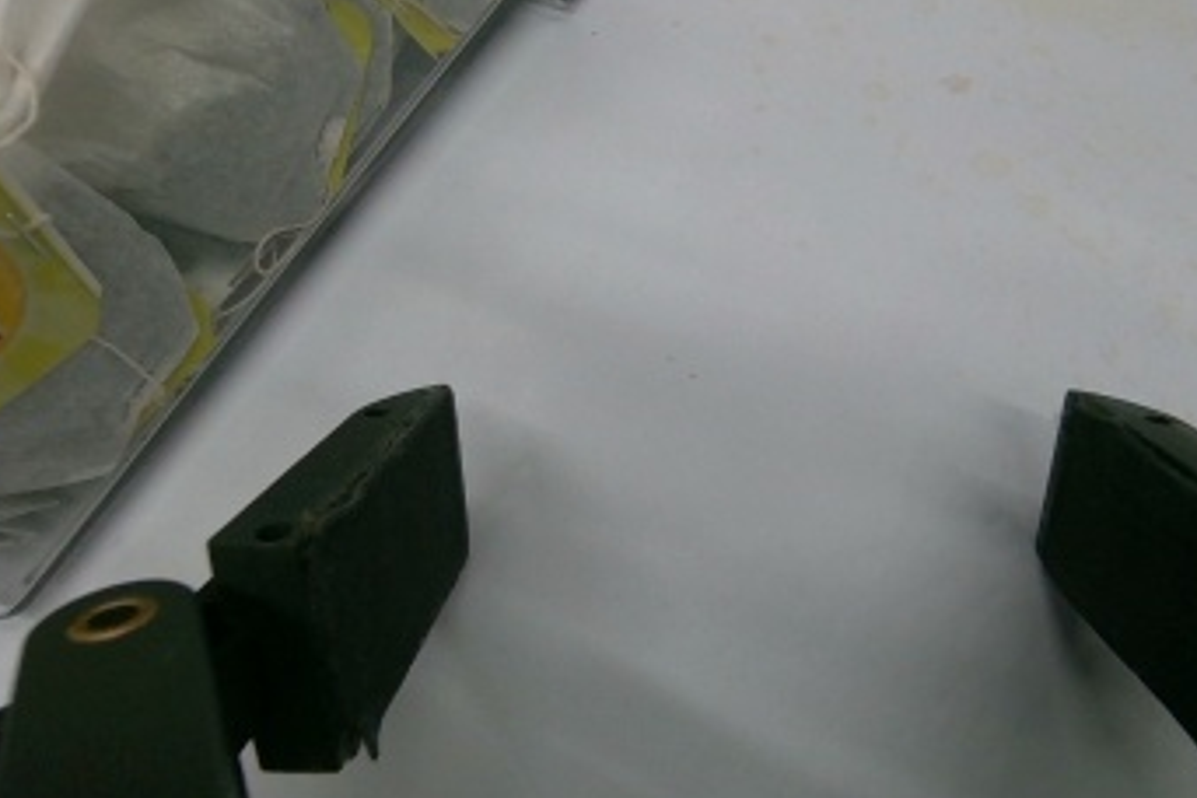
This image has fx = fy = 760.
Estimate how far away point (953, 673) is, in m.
0.10
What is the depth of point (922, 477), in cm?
10.8
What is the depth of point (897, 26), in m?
0.15
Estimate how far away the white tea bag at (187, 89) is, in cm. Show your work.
Actual size ≈ 3.6 cm
Edge pixels: (66, 49), (338, 140)
Size in the image = √((338 − 66)² + (140 − 49)²) = 287 px
Distance from the camera = focal length × actual size / size in the image = 760 × 3.6 / 287 = 9.5 cm
